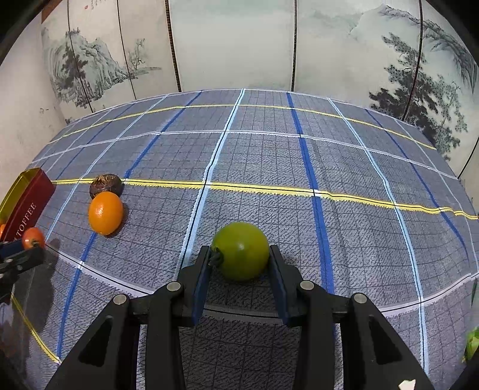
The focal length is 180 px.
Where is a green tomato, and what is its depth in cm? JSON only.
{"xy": [242, 244], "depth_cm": 9.9}
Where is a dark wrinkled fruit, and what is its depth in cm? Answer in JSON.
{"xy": [108, 182], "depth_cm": 15.8}
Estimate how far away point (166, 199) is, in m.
0.166
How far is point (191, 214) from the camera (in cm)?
15.4
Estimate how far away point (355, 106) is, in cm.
33.9
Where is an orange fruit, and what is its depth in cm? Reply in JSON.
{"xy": [105, 211], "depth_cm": 12.7}
